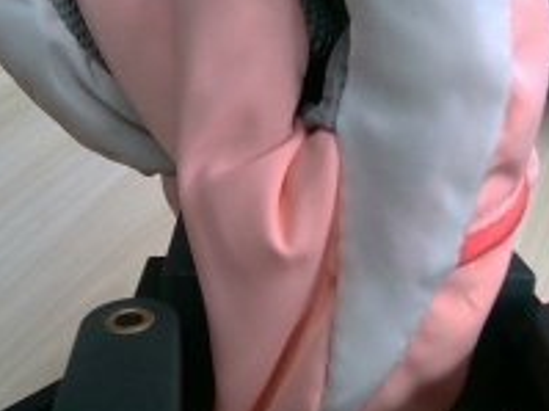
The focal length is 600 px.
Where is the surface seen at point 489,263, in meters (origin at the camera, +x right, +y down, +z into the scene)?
(0.027, 0.007, 0.075)

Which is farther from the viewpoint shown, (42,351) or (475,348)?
(42,351)

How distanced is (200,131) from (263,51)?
0.47 inches

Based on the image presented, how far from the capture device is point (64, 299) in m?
0.23

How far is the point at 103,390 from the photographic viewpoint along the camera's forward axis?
0.06m

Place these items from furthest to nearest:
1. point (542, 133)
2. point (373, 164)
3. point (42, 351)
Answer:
point (542, 133), point (42, 351), point (373, 164)

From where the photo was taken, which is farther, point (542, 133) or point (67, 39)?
point (542, 133)

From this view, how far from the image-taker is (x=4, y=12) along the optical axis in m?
0.08

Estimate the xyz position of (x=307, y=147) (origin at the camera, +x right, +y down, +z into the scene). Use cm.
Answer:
(0.4, -0.7, 6.9)

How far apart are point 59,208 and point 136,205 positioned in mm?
32

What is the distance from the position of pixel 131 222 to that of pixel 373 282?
20.4 centimetres

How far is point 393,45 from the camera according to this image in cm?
6.0

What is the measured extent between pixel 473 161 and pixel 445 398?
0.03 metres

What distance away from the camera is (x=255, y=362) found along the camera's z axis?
0.239ft

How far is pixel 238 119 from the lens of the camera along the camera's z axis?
70mm

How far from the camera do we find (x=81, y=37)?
3.19 inches

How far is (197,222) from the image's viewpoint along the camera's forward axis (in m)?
0.07

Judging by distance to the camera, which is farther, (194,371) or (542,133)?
(542,133)

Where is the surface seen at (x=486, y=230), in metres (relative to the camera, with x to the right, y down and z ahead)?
(0.026, 0.003, 0.073)

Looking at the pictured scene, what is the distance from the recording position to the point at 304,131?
7.1 cm

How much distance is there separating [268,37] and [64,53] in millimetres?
30

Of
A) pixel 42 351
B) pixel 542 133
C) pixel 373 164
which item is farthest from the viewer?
pixel 542 133
